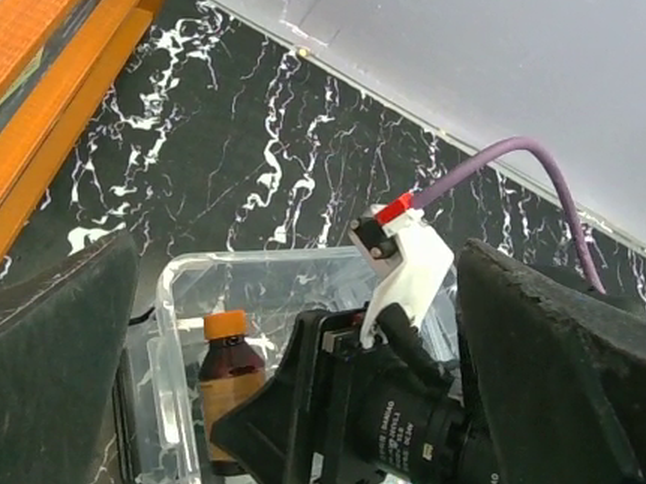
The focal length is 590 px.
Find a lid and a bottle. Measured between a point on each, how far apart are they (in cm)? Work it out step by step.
Lid: at (227, 324), depth ≈ 38.5 cm
Bottle: at (233, 369), depth ≈ 36.9 cm
Difference in the image plane ≈ 2.5 cm
Depth difference = 38.5 - 36.9 = 1.6 cm
Total distance = √(difference in the image plane² + depth difference²) = √(2.5² + 1.6²) = 3.0 cm
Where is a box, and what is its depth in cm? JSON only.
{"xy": [273, 283], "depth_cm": 47.2}
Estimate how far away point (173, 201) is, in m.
0.541
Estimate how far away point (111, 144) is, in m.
0.538
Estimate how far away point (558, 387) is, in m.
0.090
